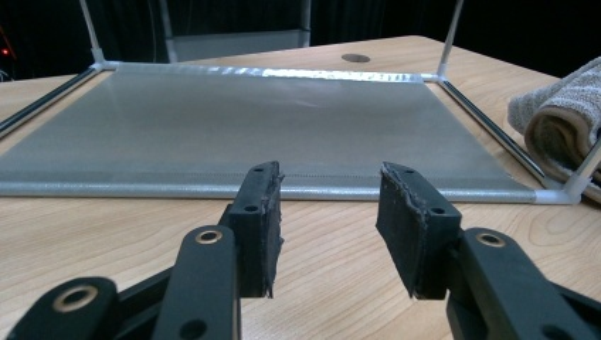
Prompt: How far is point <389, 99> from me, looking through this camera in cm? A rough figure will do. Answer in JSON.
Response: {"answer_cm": 39}

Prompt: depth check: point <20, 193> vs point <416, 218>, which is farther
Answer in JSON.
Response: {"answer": "point <20, 193>"}

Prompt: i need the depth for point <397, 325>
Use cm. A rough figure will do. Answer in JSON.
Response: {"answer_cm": 16}

